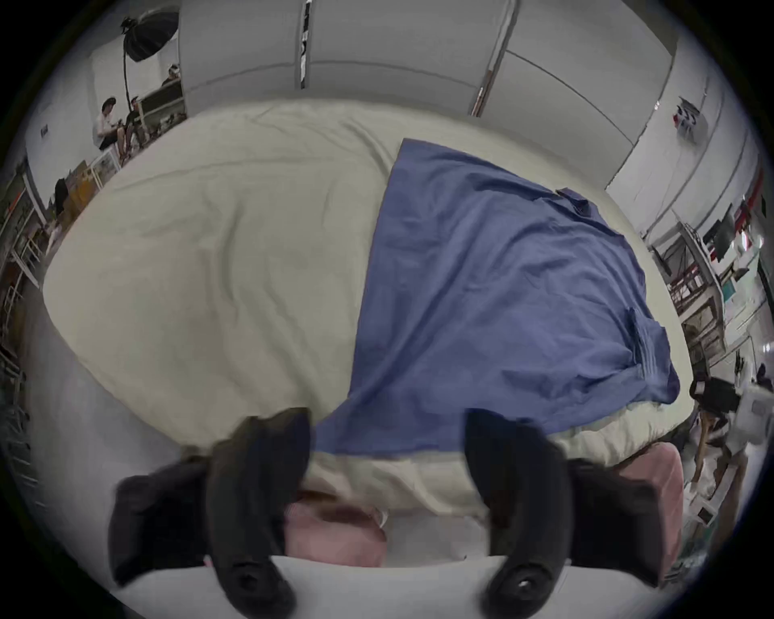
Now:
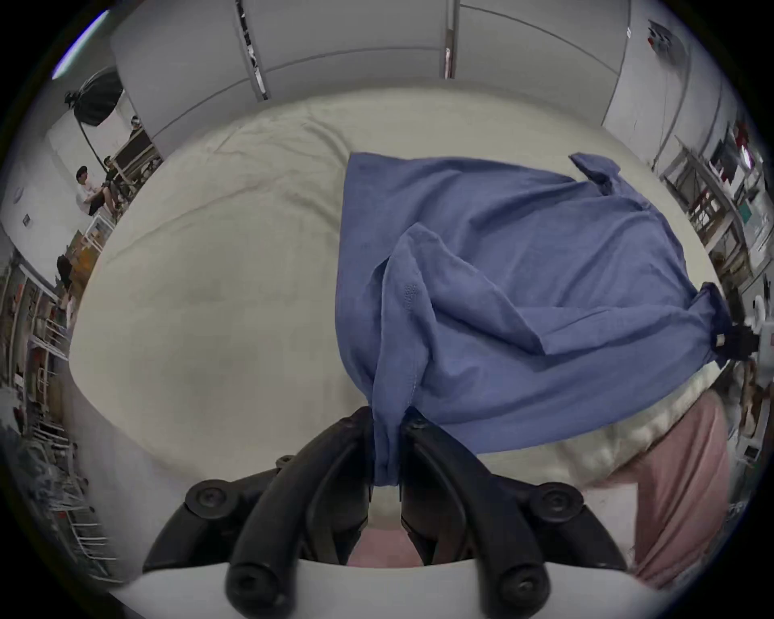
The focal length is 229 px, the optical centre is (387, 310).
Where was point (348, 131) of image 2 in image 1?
[385, 139]
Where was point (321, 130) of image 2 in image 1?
[359, 131]
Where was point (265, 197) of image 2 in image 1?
[299, 172]
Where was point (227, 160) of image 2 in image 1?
[264, 130]
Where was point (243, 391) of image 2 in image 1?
[238, 339]
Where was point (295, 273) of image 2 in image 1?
[318, 243]
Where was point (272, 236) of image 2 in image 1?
[300, 207]
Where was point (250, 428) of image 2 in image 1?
[235, 378]
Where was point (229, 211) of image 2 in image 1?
[259, 174]
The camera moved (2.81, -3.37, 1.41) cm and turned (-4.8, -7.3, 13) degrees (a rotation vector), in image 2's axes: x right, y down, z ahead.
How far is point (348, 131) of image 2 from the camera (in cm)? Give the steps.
Same point in image 1: (385, 139)
Lens distortion: too large to triangulate
Depth ≈ 29.7 cm
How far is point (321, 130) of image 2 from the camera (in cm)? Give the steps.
Same point in image 1: (359, 131)
Lens distortion: too large to triangulate
Depth ≈ 30.9 cm
